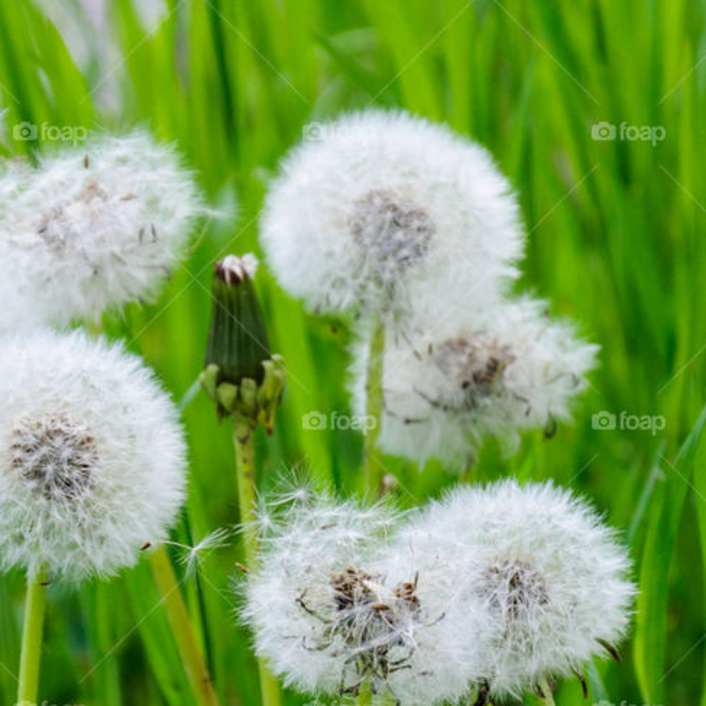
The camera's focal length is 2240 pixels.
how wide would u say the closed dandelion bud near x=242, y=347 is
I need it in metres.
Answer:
0.011
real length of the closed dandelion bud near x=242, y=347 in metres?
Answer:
0.030
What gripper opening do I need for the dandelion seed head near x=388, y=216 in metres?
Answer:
0.048
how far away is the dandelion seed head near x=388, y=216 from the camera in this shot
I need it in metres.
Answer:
0.409
